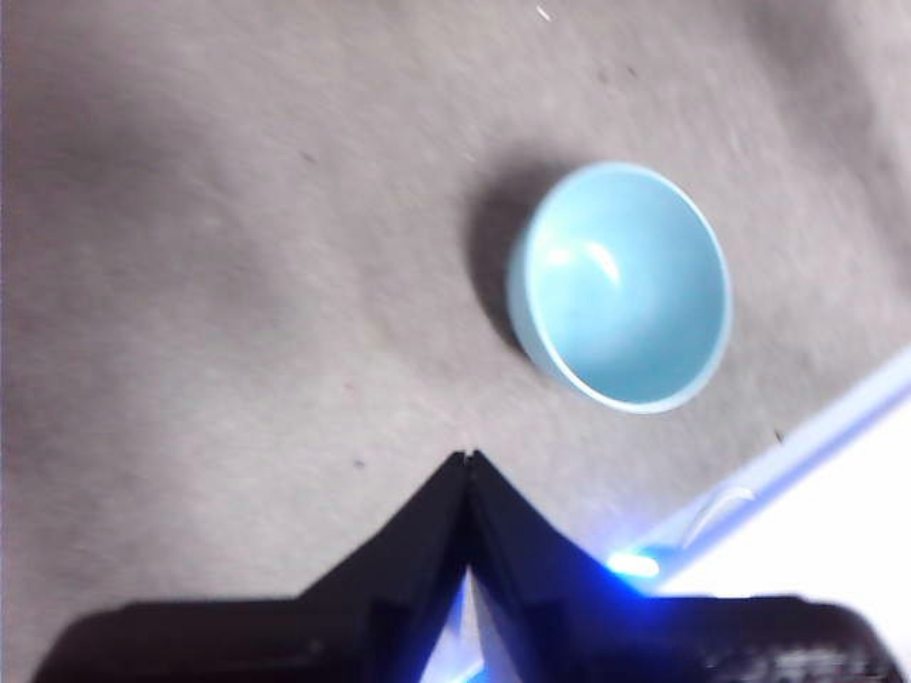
Query: how far the bowl located at <618, 283> from gripper fingers
Result: 25.8 cm
